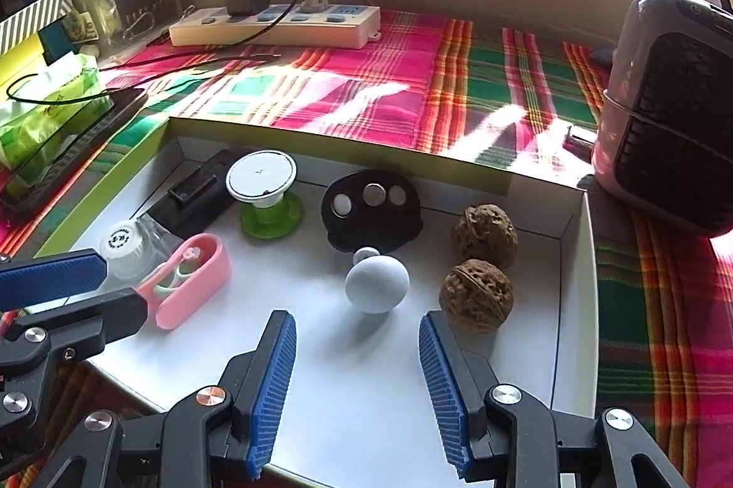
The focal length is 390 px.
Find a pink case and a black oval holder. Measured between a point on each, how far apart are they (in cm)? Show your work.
Pink case: pixel (173, 308), depth ~ 15.2 cm
Black oval holder: pixel (386, 226), depth ~ 17.1 cm
Gap across the image ~ 9.9 cm
Depth gap = 17.1 - 15.2 = 1.9 cm
Distance = sqrt(gap across the image**2 + depth gap**2) = sqrt(9.9**2 + 1.9**2) = 10.1 cm
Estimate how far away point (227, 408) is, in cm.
7.4
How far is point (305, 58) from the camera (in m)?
0.341
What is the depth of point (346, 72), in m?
0.316
